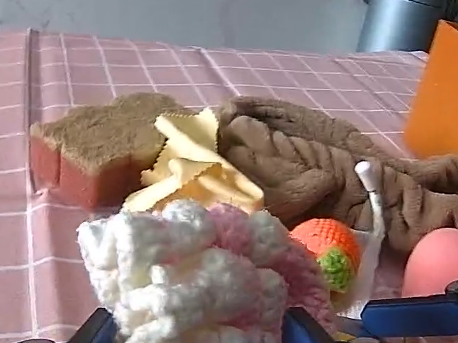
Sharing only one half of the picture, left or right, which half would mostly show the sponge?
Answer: left
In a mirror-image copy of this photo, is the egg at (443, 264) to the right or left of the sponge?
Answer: left
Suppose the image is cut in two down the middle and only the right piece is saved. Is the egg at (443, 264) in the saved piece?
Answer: yes
